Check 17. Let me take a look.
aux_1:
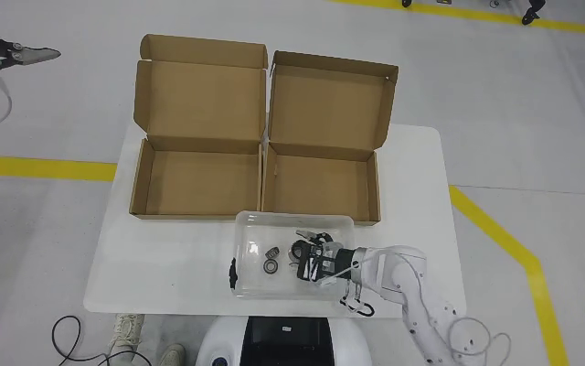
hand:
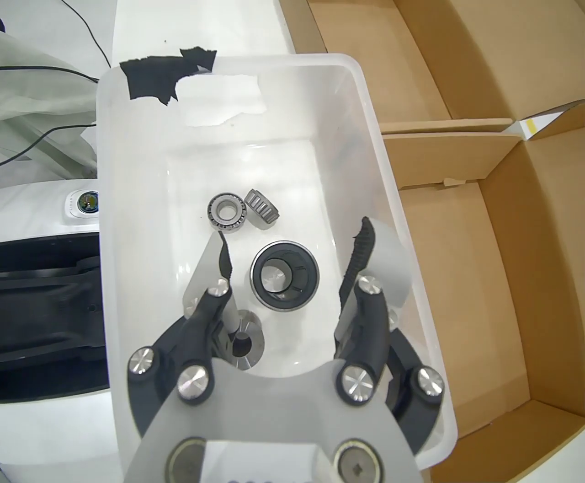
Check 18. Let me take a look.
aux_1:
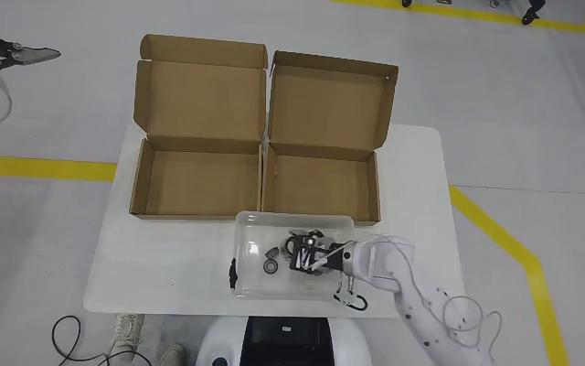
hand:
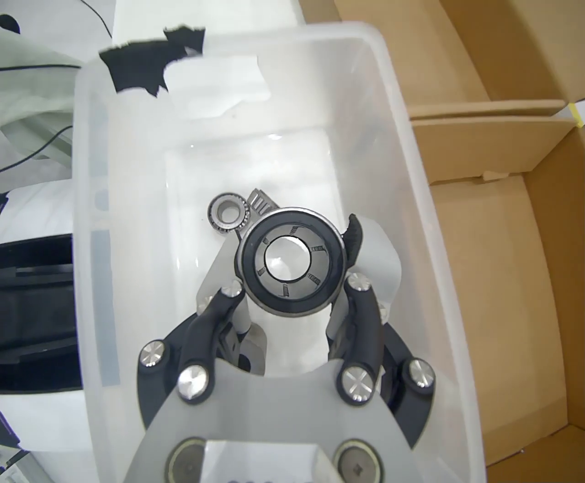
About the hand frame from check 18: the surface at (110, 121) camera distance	147 millimetres
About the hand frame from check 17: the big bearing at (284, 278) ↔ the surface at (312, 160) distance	138 millimetres
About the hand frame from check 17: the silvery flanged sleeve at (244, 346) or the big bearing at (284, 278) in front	the silvery flanged sleeve
